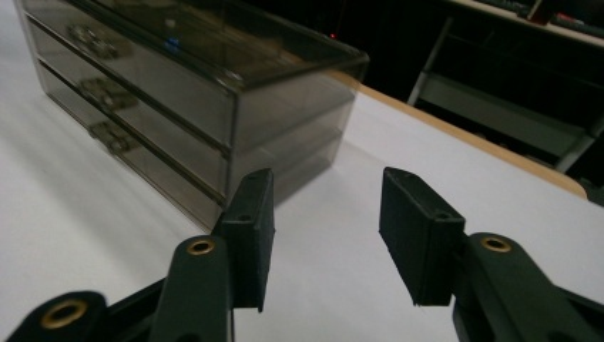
The depth gap between the spot at pixel x=175, y=274 and the farther spot at pixel x=228, y=197 is 11.0 cm.
The camera is separated from the spot at pixel x=475, y=56 by 165.0 cm.
Of the two, the spot at pixel x=516, y=321 and the spot at pixel x=76, y=288, the farther is the spot at pixel x=76, y=288.
